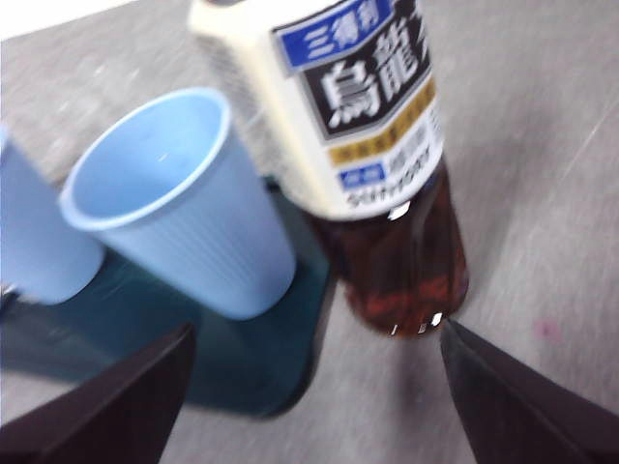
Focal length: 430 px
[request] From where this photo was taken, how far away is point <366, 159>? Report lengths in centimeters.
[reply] ~12.4 centimeters.
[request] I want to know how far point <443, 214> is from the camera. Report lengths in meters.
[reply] ~0.151 meters.
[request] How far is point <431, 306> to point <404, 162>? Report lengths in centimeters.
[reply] ~8.8 centimeters.
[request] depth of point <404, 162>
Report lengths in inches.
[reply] ~5.0 inches.
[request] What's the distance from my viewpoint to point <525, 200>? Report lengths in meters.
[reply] ~0.241 meters.
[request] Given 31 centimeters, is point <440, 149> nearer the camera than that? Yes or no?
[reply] Yes.
